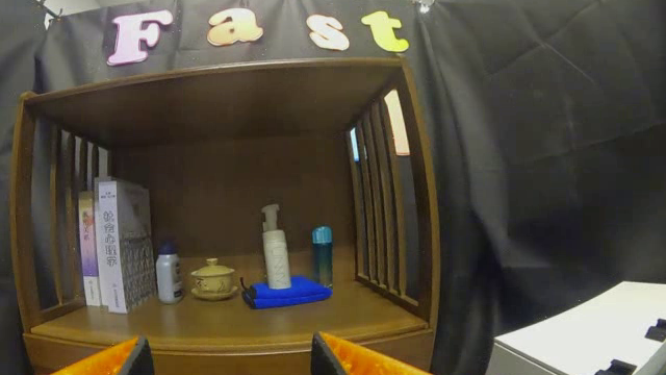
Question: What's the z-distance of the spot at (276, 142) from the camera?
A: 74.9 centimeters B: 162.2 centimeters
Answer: A

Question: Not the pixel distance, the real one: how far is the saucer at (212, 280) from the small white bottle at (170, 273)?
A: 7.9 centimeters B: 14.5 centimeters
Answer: A

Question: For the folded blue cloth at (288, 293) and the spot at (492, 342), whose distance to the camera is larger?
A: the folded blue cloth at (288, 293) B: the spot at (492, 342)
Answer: B

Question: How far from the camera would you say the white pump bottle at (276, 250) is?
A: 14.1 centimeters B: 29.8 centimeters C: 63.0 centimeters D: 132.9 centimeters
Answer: C

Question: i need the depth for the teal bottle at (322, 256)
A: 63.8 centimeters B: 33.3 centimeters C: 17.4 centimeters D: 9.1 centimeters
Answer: A

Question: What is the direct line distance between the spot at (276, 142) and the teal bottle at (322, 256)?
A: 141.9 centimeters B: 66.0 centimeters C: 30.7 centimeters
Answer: C

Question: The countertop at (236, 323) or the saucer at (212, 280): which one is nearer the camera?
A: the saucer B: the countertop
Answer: B

